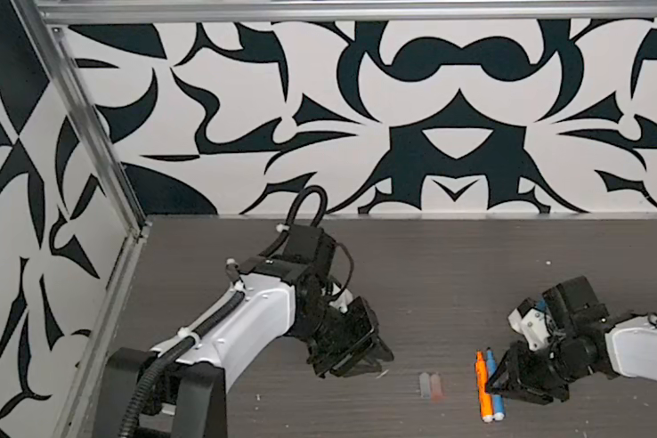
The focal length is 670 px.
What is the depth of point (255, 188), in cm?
121.9
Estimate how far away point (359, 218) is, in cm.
127.4
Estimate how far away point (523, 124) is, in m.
1.136
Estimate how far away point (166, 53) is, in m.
1.025
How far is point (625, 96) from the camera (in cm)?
109.9
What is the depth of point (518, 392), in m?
0.916
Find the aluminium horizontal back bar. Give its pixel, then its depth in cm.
(40, 0), 92.8 cm
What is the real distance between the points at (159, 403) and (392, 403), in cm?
46.8
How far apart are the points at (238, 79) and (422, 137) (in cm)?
31.0
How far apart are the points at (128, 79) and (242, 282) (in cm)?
57.7
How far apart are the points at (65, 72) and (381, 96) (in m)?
0.475
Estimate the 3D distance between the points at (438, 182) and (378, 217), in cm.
13.4
